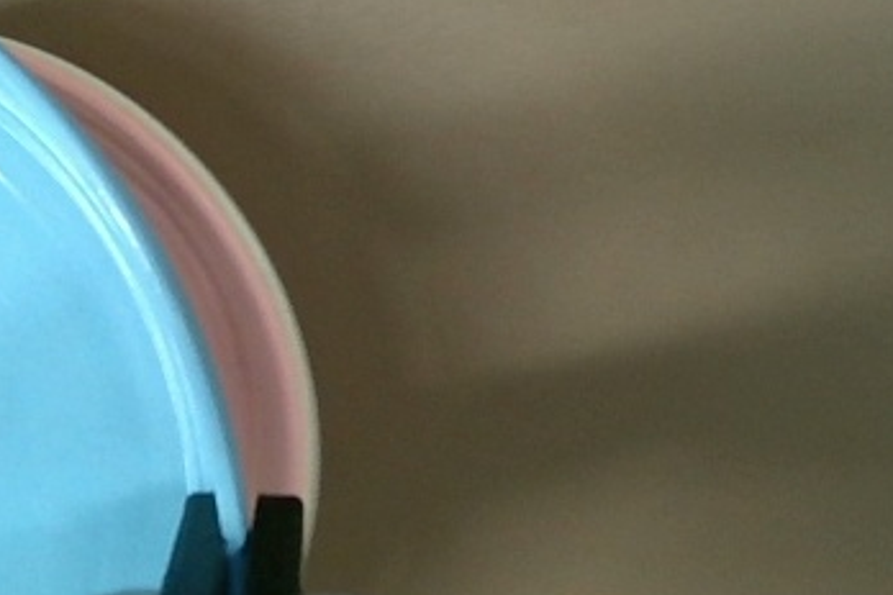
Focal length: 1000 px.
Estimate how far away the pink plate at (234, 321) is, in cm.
22.7
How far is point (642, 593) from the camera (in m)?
0.246
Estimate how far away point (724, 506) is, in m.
0.239
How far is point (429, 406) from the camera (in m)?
0.250
